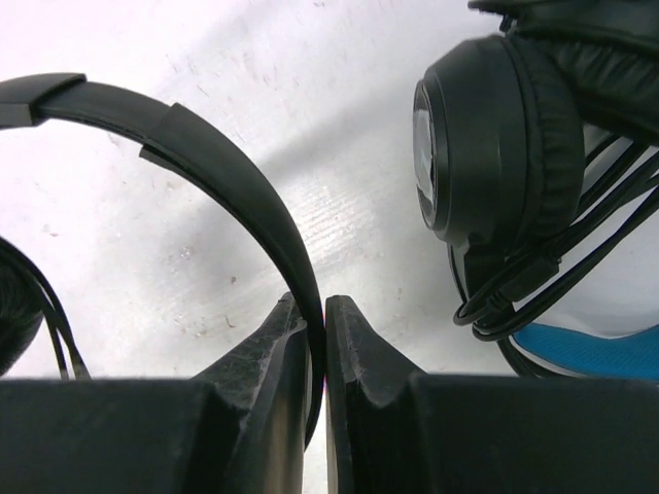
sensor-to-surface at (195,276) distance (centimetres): 29.2
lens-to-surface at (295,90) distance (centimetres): 27.2
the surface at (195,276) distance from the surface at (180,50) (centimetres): 14.4
